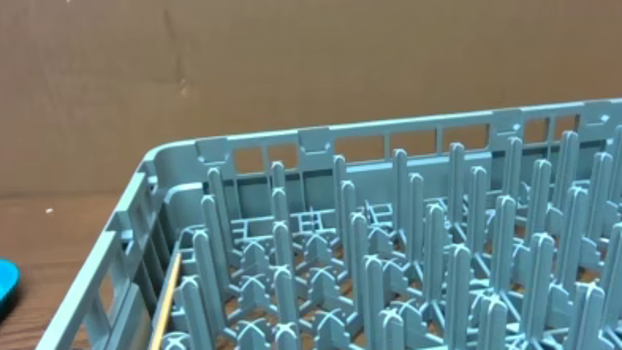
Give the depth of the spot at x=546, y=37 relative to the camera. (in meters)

around 0.563 m

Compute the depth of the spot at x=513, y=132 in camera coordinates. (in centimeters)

around 43.9 cm

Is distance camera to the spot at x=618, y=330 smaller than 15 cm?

no

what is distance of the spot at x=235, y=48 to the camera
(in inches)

around 22.7 in

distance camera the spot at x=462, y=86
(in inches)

around 23.1 in

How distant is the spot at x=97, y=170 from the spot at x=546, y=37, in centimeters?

around 55.0 cm

